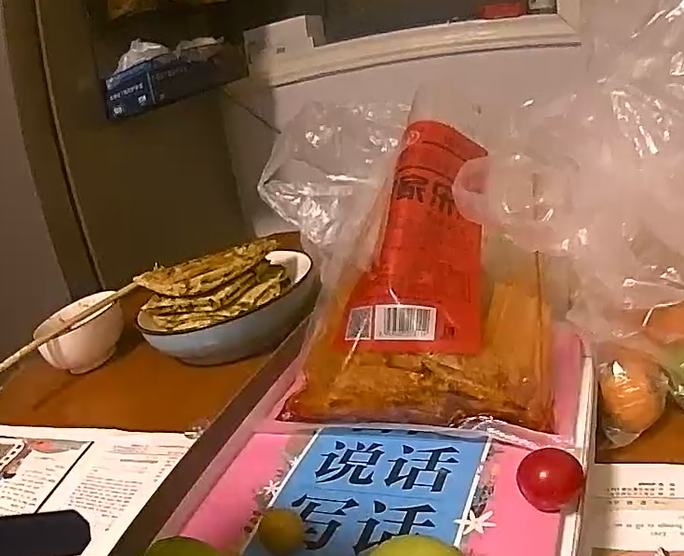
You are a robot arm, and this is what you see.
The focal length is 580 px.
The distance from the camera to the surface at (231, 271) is 53.9 centimetres.
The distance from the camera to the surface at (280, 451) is 35.3 centimetres.
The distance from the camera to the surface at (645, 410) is 28.2 centimetres.
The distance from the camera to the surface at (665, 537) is 21.8 centimetres.
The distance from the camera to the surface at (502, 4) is 120.3 centimetres.
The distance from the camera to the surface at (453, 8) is 126.4 centimetres.
